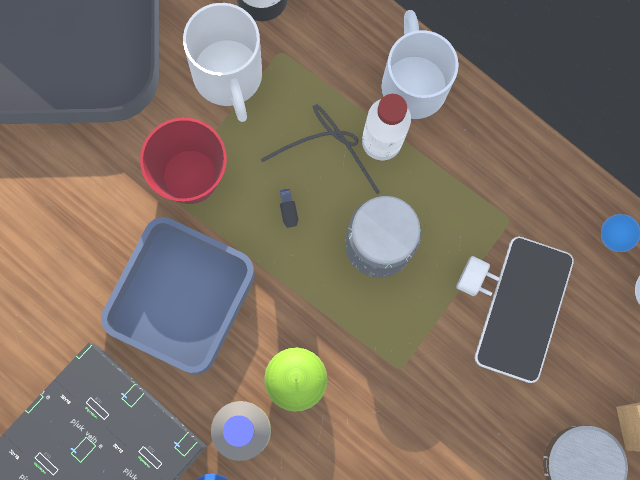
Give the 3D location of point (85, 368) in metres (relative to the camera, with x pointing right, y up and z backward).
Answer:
(-0.244, -0.134, -1.083)

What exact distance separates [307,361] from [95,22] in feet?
1.54

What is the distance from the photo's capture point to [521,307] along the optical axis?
1.16 meters

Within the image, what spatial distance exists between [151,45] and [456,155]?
14.52 inches

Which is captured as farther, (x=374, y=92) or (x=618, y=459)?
(x=374, y=92)

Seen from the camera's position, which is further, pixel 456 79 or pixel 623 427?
pixel 456 79

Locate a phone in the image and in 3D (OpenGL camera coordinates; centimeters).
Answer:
[524, 309], at (22.8, -7.8, -116.0)

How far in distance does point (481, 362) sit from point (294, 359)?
21.3 cm

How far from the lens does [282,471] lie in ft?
3.70

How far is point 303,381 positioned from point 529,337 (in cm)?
26.2

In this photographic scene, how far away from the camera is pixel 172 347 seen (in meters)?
1.15

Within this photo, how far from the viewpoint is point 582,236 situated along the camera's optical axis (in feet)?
3.89

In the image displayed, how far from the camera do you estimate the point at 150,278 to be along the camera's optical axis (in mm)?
1159

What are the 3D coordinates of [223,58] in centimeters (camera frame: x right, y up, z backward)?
(-11.2, 21.1, -120.5)

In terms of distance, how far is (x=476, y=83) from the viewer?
3.981 feet

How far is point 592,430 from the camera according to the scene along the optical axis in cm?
111.2

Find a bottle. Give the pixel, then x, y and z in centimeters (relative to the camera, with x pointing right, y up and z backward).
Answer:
(240, 430), at (-7.7, -18.5, -101.0)

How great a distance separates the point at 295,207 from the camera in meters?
1.17
